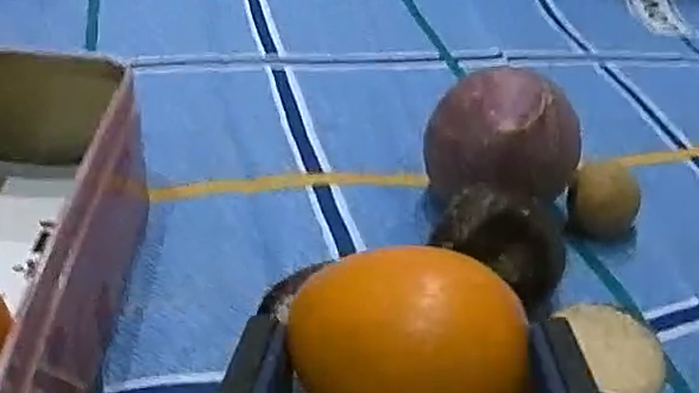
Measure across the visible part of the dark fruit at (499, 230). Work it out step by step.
Actual span: about 3.8 cm
Edge pixels: (453, 199), (562, 274)
Apparent span = sqrt((562 - 453)^2 + (274 - 199)^2) = 132 px
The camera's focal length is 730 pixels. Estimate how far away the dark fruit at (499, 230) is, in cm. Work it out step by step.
Depth = focal length * actual span / apparent span = 730 * 3.8 / 132 = 21.0 cm
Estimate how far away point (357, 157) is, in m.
0.254
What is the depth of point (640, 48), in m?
0.367
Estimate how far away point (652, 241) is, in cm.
24.0
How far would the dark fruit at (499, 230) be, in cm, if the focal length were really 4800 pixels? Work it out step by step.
Depth = focal length * actual span / apparent span = 4800 * 3.8 / 132 = 138.2 cm
